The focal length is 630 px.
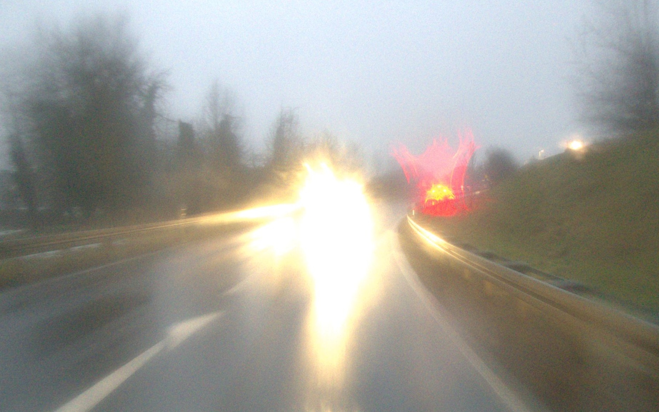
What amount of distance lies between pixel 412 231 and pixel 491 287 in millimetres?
13709

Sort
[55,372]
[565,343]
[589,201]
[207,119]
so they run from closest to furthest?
[55,372], [565,343], [589,201], [207,119]

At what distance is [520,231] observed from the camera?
20.9 metres

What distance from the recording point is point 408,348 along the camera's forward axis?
264 inches

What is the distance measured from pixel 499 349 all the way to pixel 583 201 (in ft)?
42.6

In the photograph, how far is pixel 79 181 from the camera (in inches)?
1619

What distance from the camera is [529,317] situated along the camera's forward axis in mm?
8393

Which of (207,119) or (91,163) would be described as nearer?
(207,119)

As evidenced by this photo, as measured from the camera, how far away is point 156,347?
6478mm

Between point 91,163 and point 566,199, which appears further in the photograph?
point 91,163

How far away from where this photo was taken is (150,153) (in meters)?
65.1

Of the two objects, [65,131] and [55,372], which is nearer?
[55,372]

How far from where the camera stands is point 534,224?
20546mm

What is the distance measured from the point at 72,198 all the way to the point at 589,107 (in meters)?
35.9

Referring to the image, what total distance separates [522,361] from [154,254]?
12544mm

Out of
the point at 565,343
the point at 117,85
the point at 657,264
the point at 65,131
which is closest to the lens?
the point at 565,343

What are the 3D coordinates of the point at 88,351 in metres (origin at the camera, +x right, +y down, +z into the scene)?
(-2.44, 1.40, 6.41)

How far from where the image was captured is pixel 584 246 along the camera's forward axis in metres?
14.7

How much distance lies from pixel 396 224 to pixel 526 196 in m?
6.15

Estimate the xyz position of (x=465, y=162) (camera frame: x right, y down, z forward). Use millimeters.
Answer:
(13648, -4176, 62741)

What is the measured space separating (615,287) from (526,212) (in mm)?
12361

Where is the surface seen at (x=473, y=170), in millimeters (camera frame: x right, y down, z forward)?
(14497, -3401, 63130)

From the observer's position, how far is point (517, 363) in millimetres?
6522
